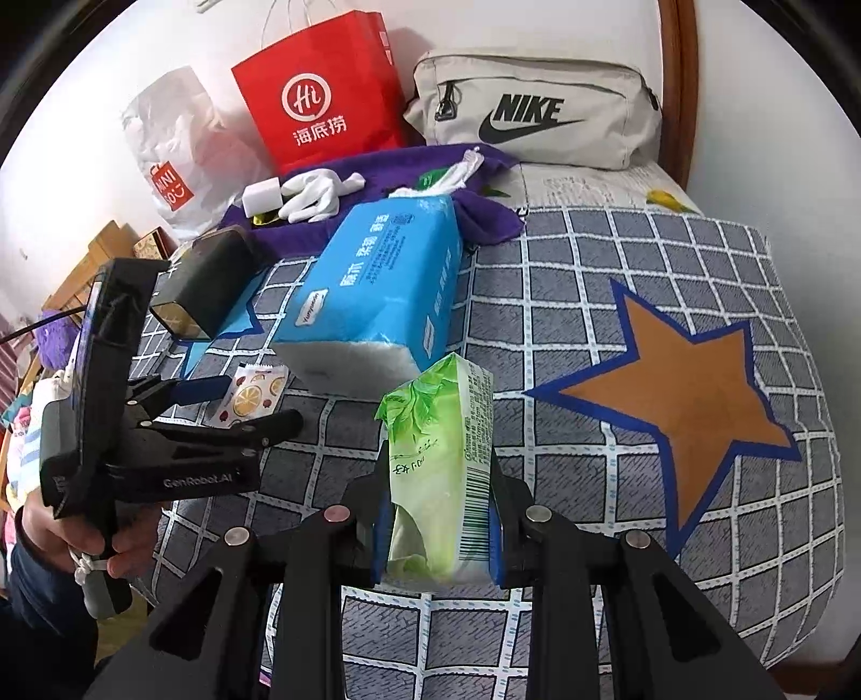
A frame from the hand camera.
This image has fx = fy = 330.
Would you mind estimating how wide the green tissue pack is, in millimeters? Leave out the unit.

30

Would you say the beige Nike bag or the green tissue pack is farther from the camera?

beige Nike bag

